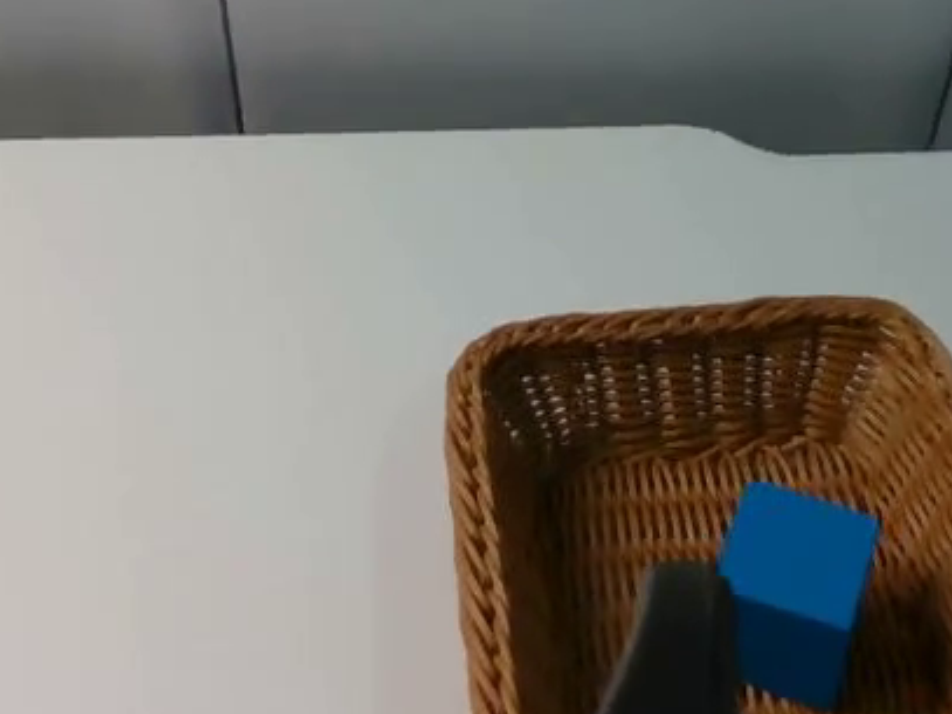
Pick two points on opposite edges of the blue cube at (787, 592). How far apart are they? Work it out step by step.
Actual size ≈ 6.8 cm
Edges: (763, 689), (811, 498)
Size in pixels = √((811 − 763)² + (689 − 498)²) = 197 px
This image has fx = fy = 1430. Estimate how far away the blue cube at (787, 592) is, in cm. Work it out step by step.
Distance from the camera = focal length × actual size / size in pixels = 1430 × 6.8 / 197 = 49.4 cm
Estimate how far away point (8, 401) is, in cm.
60.5
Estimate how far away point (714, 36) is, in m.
0.794
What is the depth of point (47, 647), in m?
0.519
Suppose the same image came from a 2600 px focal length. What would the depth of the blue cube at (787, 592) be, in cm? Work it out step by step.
Distance from the camera = focal length × actual size / size in pixels = 2600 × 6.8 / 197 = 89.7 cm
